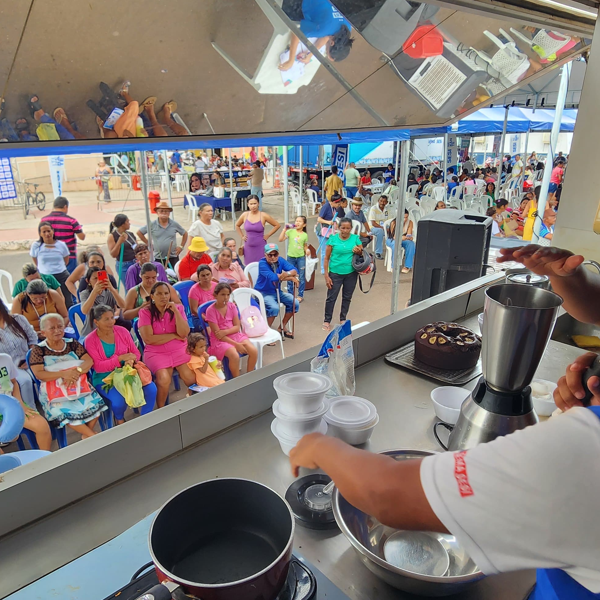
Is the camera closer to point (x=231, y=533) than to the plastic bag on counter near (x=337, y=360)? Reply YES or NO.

YES

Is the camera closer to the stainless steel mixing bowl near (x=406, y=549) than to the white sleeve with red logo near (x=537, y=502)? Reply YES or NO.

NO

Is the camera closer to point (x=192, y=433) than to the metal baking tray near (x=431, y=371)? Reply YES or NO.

YES

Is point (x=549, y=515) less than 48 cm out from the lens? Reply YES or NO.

NO

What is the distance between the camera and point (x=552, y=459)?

About 63.3 cm.

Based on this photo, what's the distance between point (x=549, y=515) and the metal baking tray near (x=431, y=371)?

Straight line: 105.5 cm.

